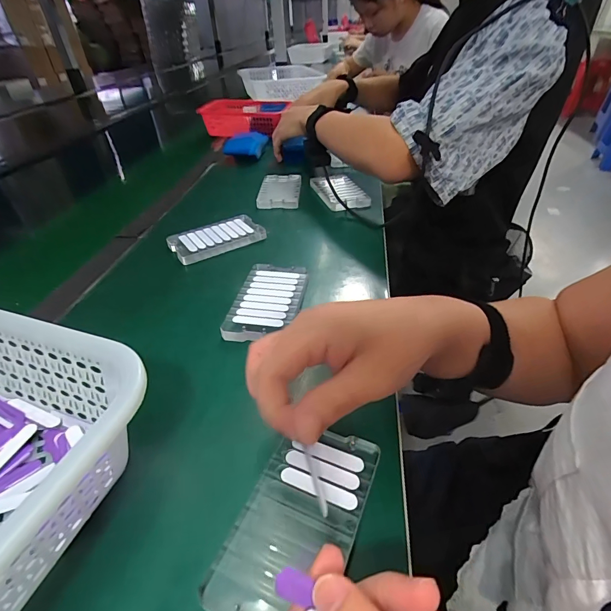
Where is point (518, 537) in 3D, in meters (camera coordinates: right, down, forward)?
(0.152, 0.166, 0.262)

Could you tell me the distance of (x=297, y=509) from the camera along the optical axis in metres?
0.224

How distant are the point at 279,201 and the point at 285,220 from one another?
4.6 cm

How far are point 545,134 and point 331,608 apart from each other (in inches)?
27.18

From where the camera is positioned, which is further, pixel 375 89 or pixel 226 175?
pixel 375 89

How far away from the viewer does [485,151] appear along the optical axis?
1.625 ft

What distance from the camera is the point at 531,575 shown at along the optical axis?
235mm

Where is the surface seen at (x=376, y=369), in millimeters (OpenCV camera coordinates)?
(39, 35, 200)

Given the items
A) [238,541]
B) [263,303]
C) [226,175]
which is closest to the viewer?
[238,541]

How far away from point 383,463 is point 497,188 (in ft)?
1.851

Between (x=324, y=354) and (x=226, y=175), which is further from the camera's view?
(x=226, y=175)

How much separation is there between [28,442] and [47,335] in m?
0.084

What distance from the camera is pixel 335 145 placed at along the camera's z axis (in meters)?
0.554

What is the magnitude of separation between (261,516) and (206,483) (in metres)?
0.050

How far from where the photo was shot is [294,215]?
569mm

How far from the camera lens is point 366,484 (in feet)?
0.768

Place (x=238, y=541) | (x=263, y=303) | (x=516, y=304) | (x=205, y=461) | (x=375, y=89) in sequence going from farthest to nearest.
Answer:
(x=375, y=89), (x=263, y=303), (x=516, y=304), (x=205, y=461), (x=238, y=541)

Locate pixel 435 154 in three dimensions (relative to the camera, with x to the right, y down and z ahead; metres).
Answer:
(0.149, -0.172, 0.419)

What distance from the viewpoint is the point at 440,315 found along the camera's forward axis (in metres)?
0.234

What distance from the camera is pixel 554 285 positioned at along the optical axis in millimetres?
2276

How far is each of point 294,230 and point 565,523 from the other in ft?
1.426

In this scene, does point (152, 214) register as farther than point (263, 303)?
Yes

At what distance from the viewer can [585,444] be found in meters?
0.188
